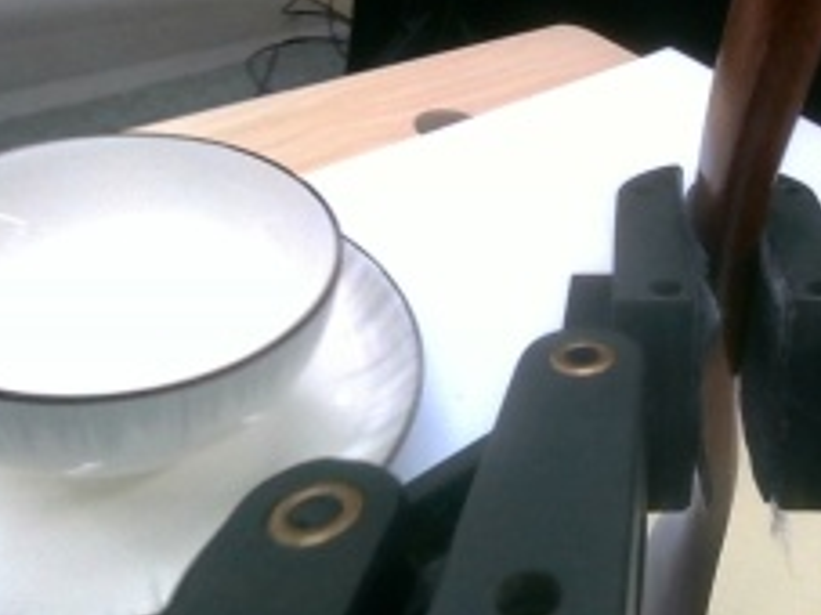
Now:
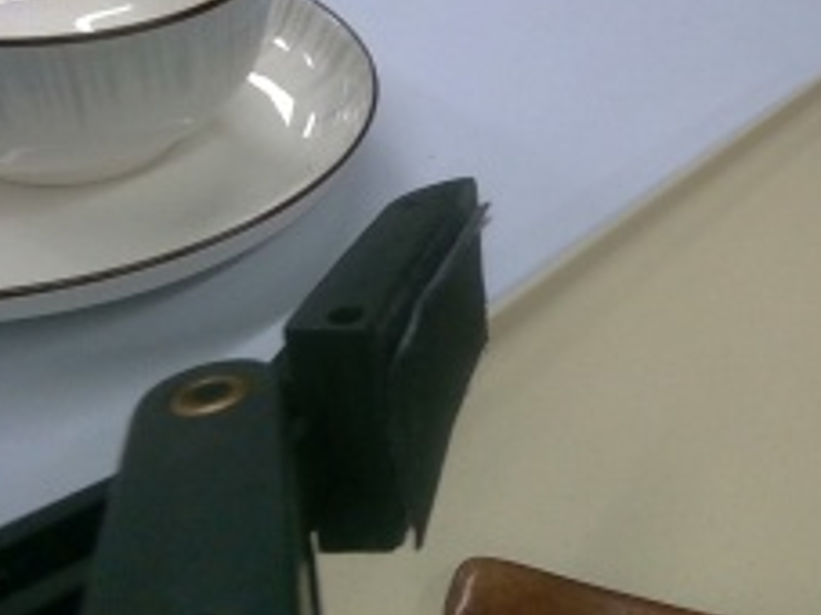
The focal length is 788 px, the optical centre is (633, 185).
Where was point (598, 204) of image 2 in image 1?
hidden
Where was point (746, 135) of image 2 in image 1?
hidden
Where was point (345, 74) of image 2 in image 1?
[387, 330]
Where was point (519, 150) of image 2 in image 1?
hidden
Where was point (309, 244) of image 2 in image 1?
hidden
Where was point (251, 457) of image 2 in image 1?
on the gripper
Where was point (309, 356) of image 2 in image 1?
on the gripper
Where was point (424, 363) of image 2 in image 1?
on the gripper
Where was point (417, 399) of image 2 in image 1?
on the gripper
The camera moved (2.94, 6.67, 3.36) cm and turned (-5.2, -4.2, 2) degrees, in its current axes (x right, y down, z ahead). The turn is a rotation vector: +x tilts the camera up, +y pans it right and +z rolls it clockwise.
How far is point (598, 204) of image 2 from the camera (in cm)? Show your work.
In image 1: hidden, so can't triangulate
Depth ≈ 28.4 cm
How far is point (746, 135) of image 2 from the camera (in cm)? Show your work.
In image 1: hidden, so can't triangulate
Depth ≈ 31.6 cm
